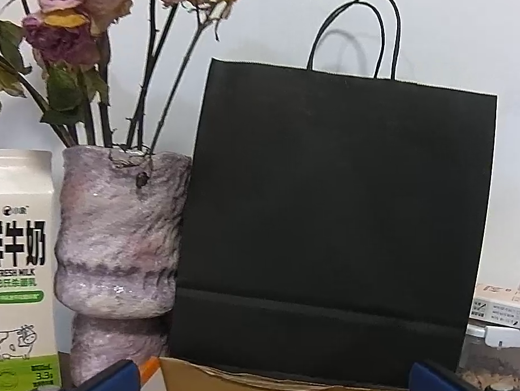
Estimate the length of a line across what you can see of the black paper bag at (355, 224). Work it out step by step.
Real size ≈ 24.5 cm
Edge pixels: (186, 200), (481, 242)
Size in the image = √((481 - 186)² + (242 - 200)²) = 298 px
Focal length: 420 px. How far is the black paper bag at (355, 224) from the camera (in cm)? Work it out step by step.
Depth = focal length × real size / size in the image = 420 × 24.5 / 298 = 34.5 cm
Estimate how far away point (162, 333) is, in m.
0.384
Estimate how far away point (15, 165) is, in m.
0.316
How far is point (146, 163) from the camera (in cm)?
32.8
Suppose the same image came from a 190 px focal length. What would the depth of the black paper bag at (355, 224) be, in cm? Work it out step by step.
Depth = focal length × real size / size in the image = 190 × 24.5 / 298 = 15.6 cm
